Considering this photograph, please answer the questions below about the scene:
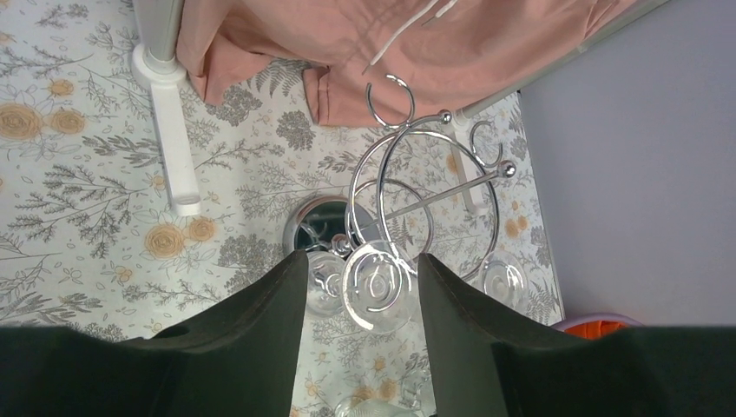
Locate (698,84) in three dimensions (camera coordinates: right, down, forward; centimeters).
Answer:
(57.5, -22.4, 64.7)

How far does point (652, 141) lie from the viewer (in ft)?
2.31

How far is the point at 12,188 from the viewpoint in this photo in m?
0.36

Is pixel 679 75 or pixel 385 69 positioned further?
pixel 679 75

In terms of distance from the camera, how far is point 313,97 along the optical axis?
560 millimetres

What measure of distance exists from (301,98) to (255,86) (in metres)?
0.07

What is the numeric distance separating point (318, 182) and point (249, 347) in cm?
47.4

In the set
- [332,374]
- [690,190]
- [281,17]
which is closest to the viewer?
[281,17]

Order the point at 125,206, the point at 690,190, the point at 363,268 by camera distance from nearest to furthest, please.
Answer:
the point at 363,268 → the point at 125,206 → the point at 690,190

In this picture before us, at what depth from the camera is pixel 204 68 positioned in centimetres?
46.0

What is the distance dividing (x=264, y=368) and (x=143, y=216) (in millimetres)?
402

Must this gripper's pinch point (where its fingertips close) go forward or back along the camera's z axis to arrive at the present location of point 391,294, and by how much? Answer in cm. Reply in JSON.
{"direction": "forward", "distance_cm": 13.5}

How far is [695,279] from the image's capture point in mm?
650

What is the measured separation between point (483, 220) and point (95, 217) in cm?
59.7

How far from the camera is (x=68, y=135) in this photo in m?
0.39

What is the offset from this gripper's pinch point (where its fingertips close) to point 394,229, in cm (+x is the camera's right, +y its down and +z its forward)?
(4.1, 0.9, 44.5)

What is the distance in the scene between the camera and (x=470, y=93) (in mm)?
546

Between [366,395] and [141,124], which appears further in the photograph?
[366,395]

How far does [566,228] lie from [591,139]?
0.20m

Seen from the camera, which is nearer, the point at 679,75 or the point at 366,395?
the point at 366,395

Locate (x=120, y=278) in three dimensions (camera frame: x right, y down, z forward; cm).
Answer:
(-26.4, 7.0, 39.0)

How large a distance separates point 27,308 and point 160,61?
28.5 centimetres

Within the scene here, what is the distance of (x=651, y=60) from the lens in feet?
2.31

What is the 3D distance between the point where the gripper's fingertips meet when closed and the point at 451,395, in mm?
67

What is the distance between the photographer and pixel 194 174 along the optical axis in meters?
0.45

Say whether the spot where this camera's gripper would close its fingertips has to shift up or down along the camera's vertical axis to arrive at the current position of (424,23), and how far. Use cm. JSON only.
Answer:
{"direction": "up", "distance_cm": 22.7}

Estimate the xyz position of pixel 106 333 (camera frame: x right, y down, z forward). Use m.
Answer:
(-0.267, 0.122, 0.374)
